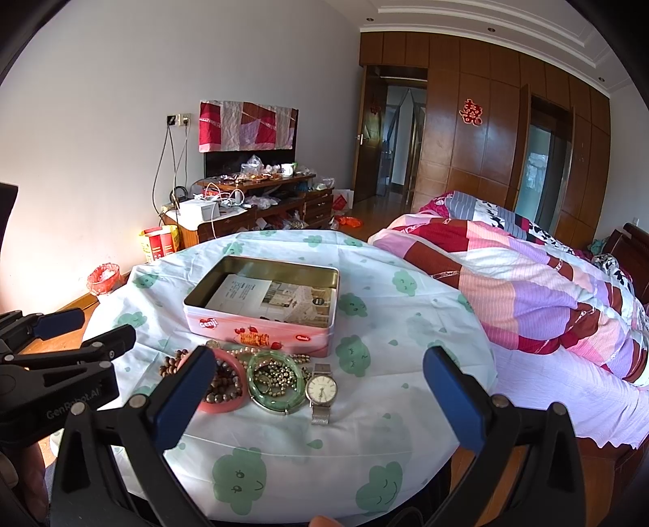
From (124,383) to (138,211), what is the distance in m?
1.468

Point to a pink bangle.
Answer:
(227,399)

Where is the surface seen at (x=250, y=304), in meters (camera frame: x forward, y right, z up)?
(0.368, -0.102, -0.043)

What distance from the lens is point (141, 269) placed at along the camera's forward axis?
40.5cm

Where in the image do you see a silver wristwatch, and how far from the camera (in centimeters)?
(321, 391), 22.8 centimeters

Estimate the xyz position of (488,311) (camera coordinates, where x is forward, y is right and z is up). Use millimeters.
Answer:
(518, 434, -89)

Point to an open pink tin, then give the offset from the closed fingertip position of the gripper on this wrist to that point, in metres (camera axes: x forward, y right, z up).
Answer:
(260,328), offset (0.151, -0.067, -0.025)

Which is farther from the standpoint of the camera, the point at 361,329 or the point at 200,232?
the point at 200,232

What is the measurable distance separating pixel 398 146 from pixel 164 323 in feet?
16.208

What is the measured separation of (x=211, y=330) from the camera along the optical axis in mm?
293

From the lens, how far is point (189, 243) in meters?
1.306

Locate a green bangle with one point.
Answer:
(276, 383)

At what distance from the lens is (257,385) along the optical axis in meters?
0.239

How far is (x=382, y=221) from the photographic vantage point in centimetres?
287.2

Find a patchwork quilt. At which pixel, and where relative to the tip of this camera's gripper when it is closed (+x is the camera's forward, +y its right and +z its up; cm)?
(527, 284), offset (36.1, 56.9, 1.5)

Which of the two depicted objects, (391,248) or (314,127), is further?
(314,127)

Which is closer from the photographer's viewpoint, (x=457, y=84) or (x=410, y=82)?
(x=457, y=84)

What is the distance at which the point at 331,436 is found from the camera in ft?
0.637

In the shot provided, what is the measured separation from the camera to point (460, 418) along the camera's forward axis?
67 mm

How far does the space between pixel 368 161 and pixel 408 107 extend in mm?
1646

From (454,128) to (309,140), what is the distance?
1726mm

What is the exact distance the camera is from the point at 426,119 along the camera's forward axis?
2.375 m
